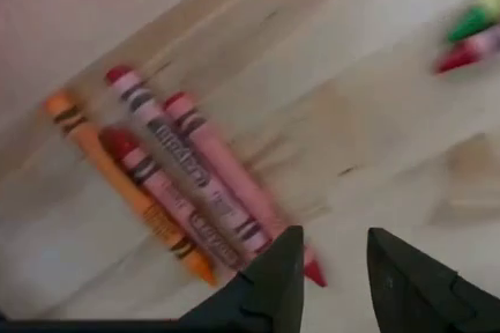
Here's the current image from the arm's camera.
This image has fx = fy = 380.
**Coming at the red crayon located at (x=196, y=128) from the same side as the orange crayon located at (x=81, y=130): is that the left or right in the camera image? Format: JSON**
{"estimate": "left"}

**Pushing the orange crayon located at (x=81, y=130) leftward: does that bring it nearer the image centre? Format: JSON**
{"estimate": "no"}

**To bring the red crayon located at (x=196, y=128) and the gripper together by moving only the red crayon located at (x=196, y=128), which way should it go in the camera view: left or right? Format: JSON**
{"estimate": "right"}

